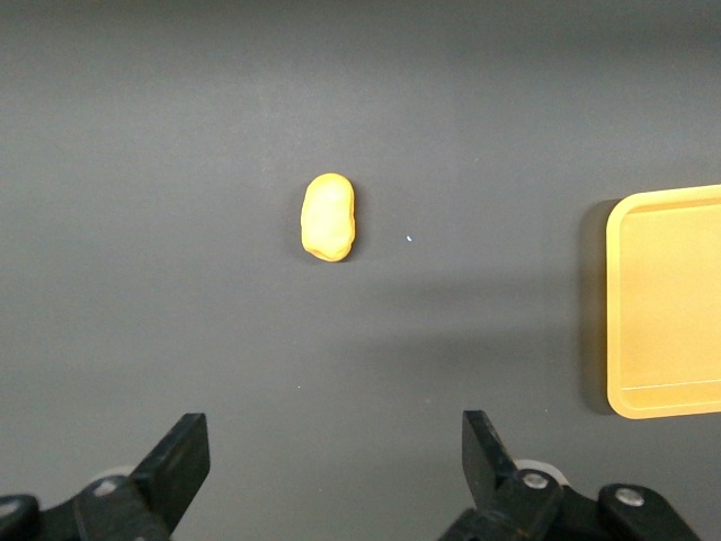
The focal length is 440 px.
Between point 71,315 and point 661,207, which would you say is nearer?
point 661,207

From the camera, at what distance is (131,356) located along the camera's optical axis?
53.3 centimetres

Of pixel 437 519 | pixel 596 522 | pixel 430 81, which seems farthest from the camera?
pixel 437 519

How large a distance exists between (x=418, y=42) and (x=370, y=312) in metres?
0.303

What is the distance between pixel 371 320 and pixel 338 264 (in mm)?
78

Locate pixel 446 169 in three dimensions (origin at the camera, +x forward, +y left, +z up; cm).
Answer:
(48.8, -9.2, 11.8)

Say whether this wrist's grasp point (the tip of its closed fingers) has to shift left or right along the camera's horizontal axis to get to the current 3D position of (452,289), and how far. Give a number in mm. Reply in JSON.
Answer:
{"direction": "right", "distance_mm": 114}

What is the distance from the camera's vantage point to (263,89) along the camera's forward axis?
47.5 centimetres

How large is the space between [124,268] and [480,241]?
418 millimetres

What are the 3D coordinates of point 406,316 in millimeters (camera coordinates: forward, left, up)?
(519, -50, -48)

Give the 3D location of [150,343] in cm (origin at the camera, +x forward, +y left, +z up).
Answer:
(53.0, 26.1, -8.3)

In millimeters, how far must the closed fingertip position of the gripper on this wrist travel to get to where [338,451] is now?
421

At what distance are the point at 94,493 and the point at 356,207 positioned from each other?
419 mm

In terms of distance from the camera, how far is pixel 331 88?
47.4cm

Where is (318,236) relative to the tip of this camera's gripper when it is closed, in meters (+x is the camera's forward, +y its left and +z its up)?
(0.296, 0.038, 0.103)

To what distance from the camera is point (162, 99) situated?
0.478 m

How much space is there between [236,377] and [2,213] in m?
0.330

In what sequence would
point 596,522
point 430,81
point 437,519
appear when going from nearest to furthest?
point 596,522 → point 430,81 → point 437,519

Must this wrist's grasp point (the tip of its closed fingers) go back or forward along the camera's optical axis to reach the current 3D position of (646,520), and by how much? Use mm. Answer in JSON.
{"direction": "back", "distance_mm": 75}

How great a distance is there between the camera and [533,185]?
1.605 feet

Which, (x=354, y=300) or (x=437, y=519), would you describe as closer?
(x=354, y=300)

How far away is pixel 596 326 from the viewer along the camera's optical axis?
51.7cm

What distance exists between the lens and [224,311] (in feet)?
1.711

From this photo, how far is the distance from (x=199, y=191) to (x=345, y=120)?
183 millimetres

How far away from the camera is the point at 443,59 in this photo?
46.7 centimetres

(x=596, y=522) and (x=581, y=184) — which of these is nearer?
(x=596, y=522)

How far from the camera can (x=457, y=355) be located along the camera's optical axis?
20.75 inches
